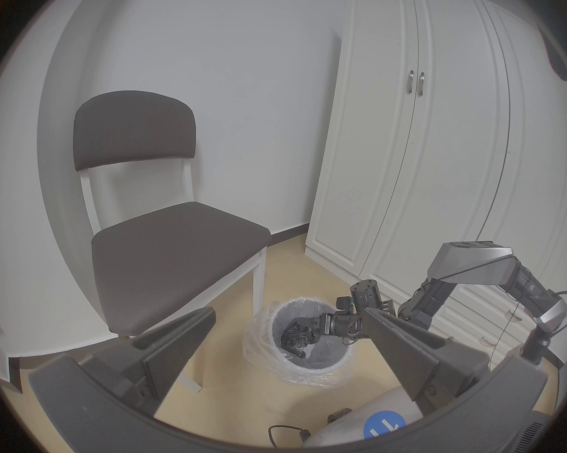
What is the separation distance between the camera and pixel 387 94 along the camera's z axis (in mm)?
502

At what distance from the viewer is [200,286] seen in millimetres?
236

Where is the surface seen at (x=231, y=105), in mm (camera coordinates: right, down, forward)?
(-226, -525, 593)

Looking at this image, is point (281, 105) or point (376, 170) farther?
point (281, 105)

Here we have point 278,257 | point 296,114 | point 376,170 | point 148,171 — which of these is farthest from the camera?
point 278,257

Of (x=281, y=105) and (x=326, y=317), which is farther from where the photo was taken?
(x=281, y=105)

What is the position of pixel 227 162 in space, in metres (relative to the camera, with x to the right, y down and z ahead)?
(-0.262, -0.298, 0.709)

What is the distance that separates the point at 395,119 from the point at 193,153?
2.636ft

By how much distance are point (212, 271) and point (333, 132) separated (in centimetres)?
83.5

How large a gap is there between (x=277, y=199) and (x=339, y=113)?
609 millimetres

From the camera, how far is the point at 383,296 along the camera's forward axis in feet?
2.365

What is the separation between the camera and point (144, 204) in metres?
0.519

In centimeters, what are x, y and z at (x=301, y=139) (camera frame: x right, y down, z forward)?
(11.2, -54.6, 94.7)

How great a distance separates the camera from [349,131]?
0.685 metres

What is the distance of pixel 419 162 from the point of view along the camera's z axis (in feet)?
1.640

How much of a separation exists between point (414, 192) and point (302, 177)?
0.717m

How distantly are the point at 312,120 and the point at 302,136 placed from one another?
0.451 feet

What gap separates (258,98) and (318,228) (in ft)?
2.532

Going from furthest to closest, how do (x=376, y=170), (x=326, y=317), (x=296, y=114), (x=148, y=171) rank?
(x=296, y=114)
(x=376, y=170)
(x=148, y=171)
(x=326, y=317)

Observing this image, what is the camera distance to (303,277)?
90.8cm

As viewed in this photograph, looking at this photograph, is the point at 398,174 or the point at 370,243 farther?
the point at 370,243

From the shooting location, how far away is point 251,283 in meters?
0.814

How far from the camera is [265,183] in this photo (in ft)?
2.988
